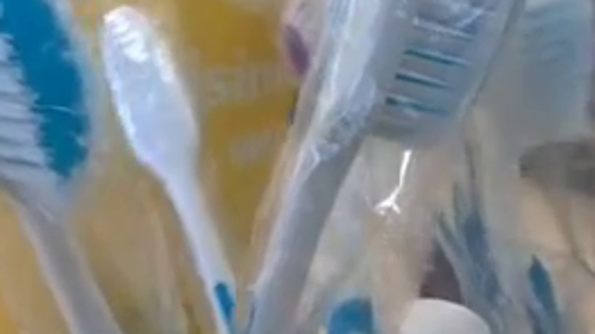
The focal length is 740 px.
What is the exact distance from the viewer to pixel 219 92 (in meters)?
0.172

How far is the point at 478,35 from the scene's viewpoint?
10.0 cm

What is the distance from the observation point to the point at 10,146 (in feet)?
0.373

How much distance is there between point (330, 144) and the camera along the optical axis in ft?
0.307

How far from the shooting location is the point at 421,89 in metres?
0.099

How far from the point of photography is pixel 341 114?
3.72 inches

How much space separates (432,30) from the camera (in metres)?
0.098
